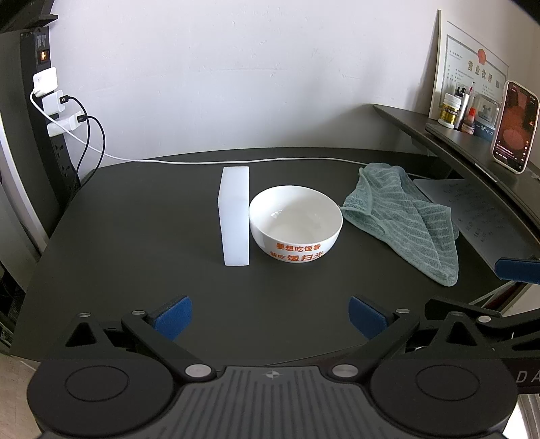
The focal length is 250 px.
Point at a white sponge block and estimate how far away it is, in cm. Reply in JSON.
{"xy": [235, 216], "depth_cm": 26.2}
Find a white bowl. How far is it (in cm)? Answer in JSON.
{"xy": [295, 223], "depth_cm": 36.0}
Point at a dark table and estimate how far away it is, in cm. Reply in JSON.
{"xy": [135, 236], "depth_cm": 34.0}
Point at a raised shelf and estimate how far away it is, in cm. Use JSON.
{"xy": [456, 145], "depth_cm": 32.8}
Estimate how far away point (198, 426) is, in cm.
3.9
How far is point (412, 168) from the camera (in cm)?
57.4
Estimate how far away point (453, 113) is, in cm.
47.0
